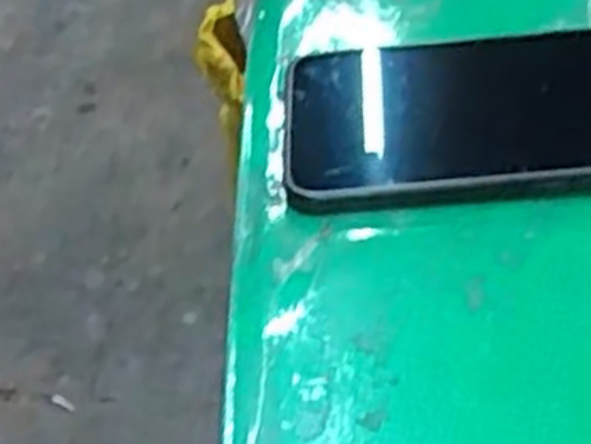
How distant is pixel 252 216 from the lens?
1.242 feet

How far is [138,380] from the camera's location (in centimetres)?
114.8

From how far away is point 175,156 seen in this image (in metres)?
1.355

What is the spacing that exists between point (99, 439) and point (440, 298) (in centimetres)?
82.8

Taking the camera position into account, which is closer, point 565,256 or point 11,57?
point 565,256

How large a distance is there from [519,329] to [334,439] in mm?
71

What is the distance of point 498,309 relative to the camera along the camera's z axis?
34.3 cm

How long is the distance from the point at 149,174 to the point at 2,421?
0.360 meters

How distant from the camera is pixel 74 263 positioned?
1.271 m

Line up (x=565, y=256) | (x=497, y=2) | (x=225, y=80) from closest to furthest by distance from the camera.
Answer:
(x=565, y=256) < (x=497, y=2) < (x=225, y=80)

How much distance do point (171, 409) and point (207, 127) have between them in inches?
16.39

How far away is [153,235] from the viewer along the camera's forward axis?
127.5 centimetres

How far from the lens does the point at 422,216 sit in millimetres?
372

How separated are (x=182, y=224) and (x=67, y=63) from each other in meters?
0.397

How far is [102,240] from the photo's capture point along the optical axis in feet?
4.215

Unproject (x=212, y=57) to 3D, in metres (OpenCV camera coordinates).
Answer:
(-0.065, -0.131, 0.839)

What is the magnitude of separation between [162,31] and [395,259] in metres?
1.204

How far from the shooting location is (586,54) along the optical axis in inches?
15.74

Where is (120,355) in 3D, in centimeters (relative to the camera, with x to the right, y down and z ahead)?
(-18.9, 14.6, 115.9)

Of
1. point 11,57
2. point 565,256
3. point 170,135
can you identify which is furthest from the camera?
point 11,57

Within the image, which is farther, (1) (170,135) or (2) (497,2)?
(1) (170,135)

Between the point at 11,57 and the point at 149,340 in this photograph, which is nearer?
the point at 149,340

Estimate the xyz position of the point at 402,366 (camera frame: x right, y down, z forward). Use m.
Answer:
(0.035, 0.047, 0.334)
